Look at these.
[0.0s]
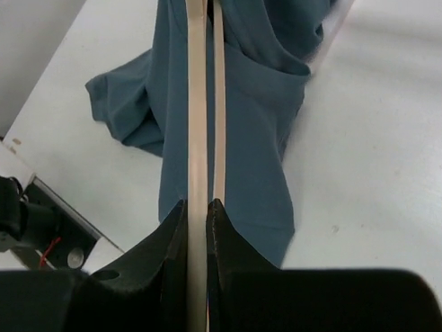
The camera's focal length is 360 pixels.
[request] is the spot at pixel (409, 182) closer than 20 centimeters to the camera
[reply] no
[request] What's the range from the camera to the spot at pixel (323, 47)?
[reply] around 42 centimeters
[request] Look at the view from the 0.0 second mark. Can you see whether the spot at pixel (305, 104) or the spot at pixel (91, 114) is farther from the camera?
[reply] the spot at pixel (91, 114)
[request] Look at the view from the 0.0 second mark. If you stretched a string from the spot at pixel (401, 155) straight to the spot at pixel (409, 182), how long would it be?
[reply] around 3 centimeters
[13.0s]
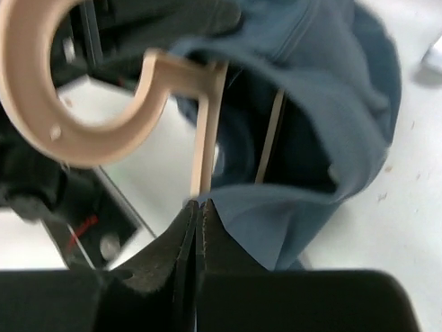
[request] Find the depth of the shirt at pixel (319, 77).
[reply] around 20 centimeters
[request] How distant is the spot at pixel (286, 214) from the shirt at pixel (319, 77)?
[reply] around 9 centimeters
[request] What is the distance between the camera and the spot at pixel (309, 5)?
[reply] around 18 centimeters
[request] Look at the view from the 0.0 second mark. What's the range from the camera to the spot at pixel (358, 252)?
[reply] around 36 centimeters
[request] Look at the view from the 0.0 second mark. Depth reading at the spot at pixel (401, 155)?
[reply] around 36 centimeters
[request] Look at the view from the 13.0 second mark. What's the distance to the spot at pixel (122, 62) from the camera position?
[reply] around 20 centimeters
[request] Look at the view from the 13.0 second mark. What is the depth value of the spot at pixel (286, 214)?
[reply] around 23 centimeters
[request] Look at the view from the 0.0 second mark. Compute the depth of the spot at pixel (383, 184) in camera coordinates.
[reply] around 36 centimeters
